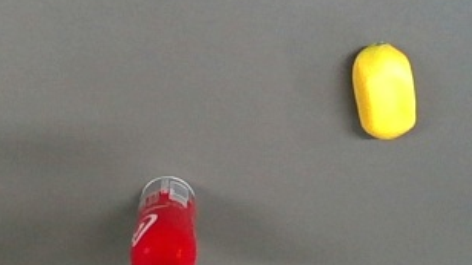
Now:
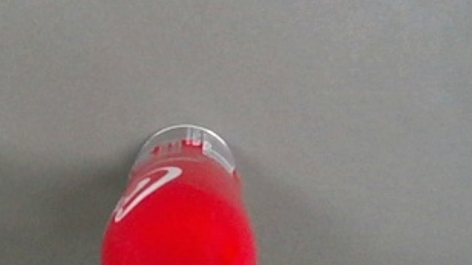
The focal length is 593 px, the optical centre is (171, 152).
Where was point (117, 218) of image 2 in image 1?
[133, 242]
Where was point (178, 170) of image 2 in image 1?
[156, 216]
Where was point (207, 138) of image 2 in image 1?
[172, 184]
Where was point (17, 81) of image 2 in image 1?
[70, 173]
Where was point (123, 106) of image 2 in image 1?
[127, 174]
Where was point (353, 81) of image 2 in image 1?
[242, 136]
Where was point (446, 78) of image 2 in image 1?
[290, 124]
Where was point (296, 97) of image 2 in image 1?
[214, 150]
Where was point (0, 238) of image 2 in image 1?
[79, 253]
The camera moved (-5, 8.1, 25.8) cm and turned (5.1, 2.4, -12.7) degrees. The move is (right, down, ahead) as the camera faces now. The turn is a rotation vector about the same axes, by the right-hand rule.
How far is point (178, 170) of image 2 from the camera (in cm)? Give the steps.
Same point in image 1: (156, 216)
Lens distortion: small
Without the rotation = (156, 216) rotated by (-5.1, -2.4, 12.7) degrees = (111, 262)
Shift in y = 262 - 170 = 92 px
Pixels from centre = 262 - 152 = 110 px
Depth = (focal length · move down - pixels from centre · move ahead) / shift = (593 · 8.1 - 110 · 25.8) / 92 = (4803.3 - 2838) / 92 = 1965.3 / 92 = 21.4 cm
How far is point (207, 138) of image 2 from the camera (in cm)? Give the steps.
Same point in image 1: (172, 184)
Lens distortion: small
Without the rotation = (172, 184) rotated by (-5.1, -2.4, 12.7) degrees = (134, 234)
Shift in y = 234 - 138 = 96 px
Pixels from centre = 234 - 152 = 82 px
Depth = (focal length · move down - pixels from centre · move ahead) / shift = (593 · 8.1 - 82 · 25.8) / 96 = (4803.3 - 2115.6) / 96 = 2687.7 / 96 = 28.0 cm
